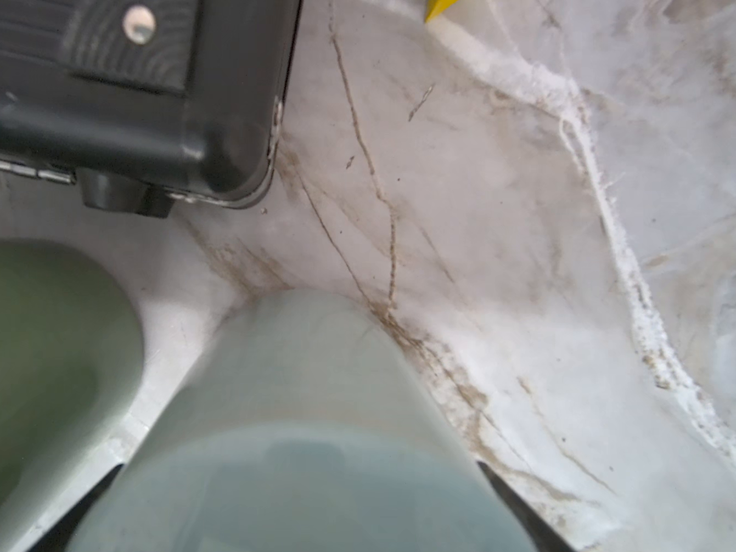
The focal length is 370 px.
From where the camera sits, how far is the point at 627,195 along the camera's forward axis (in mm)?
157

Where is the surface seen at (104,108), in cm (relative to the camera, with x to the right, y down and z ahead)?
(-5.1, -3.0, 6.3)

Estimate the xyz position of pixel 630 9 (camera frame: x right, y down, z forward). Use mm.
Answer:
(91, -88, 150)

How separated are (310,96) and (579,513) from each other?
18.6 centimetres

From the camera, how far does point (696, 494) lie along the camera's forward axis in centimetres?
17.7

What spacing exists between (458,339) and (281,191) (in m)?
0.085

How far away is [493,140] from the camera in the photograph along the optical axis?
14.5 centimetres

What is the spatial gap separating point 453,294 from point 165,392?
4.52 inches

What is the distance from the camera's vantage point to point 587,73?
14.9 cm

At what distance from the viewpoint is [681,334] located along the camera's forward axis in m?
0.168

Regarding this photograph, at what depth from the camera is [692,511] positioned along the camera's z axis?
0.583ft

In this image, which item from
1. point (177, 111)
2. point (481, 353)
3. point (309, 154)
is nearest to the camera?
point (177, 111)

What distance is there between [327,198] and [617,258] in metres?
0.112

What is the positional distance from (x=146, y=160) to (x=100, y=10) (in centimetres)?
2.6

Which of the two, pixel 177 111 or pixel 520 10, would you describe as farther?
pixel 520 10

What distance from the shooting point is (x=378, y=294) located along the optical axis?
14.2 cm

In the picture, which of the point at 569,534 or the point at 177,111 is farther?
the point at 569,534

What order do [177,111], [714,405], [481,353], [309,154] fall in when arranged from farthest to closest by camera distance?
[714,405] > [481,353] > [309,154] > [177,111]

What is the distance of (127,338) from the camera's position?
0.115 meters

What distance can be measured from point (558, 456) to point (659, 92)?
133 mm

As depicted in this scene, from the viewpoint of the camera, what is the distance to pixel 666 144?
0.158m

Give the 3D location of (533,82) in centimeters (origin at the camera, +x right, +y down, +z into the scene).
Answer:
(5.7, -6.5, 14.6)
